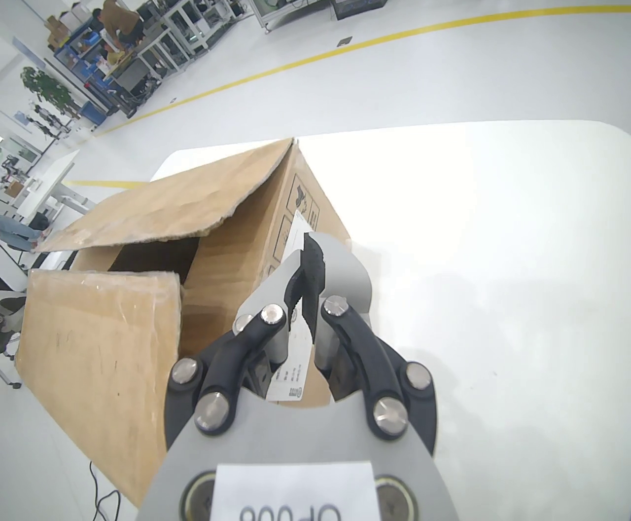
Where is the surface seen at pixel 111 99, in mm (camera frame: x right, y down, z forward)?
(-3551, -2826, 4113)

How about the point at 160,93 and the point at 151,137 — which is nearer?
the point at 151,137

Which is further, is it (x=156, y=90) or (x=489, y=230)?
(x=156, y=90)

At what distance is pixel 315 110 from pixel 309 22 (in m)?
1.77

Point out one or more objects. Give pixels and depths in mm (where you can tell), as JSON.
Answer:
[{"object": "desk", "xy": [492, 247], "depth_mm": 227}, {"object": "box", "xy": [99, 320]}]

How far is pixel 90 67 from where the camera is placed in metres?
3.98

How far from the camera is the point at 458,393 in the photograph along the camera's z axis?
19.3cm

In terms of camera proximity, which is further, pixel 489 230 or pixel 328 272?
pixel 489 230

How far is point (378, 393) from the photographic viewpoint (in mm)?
61

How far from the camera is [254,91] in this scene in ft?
7.25

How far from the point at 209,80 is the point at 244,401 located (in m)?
3.93

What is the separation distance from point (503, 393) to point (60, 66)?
22.893 feet

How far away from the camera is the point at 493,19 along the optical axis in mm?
1257

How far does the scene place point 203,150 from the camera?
64.8cm

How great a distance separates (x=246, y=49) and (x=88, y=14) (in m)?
3.58

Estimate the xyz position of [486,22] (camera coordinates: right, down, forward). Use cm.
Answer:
(113.3, -142.1, 127.1)

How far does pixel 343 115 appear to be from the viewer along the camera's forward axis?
4.774ft

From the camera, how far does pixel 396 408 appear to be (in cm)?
5.6
